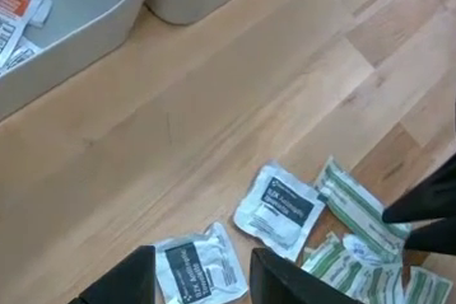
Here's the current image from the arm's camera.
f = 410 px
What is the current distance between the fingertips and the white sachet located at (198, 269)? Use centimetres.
approx. 15.5 cm
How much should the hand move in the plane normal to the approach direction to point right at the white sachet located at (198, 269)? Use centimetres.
0.8 cm to the right / 7.5 cm down
